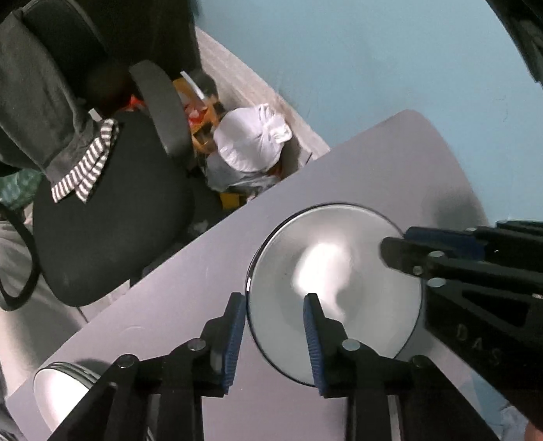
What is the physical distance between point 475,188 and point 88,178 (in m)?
0.74

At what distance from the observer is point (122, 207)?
1.416 feet

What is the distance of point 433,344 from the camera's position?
0.21m

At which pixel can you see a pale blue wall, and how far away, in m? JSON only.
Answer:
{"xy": [353, 53], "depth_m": 0.298}

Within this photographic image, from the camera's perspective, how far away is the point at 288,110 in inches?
23.12

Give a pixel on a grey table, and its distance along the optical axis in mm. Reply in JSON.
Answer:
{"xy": [181, 326], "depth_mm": 197}

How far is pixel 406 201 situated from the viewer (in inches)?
9.46

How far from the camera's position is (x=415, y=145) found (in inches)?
10.11

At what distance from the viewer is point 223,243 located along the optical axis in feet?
0.71

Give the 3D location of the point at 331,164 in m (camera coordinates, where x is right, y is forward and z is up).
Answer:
(0.062, 0.241, 0.060)

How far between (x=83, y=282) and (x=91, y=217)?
0.14m

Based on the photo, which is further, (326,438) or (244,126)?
(244,126)

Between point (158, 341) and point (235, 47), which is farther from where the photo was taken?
point (235, 47)

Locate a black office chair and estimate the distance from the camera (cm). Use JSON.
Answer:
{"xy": [111, 217], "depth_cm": 42.6}

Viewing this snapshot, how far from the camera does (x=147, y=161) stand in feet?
1.48

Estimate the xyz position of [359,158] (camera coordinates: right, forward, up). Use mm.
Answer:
(97, 245, 70)

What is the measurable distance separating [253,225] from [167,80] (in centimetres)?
29.9

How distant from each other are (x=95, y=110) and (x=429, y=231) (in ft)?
3.31

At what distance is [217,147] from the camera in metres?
0.66

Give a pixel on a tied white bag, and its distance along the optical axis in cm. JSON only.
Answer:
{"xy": [251, 147], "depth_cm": 60.8}

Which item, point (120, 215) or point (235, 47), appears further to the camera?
point (235, 47)
